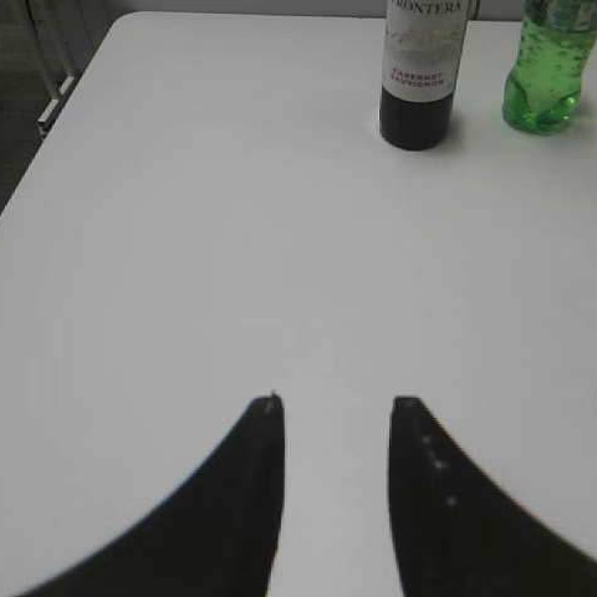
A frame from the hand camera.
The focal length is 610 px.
end effector line-up move for the wine bottle seen at column 422, row 75 = right: 74 millimetres, up: 55 millimetres
the wine bottle seen at column 422, row 75 depth (from camera) = 497 millimetres
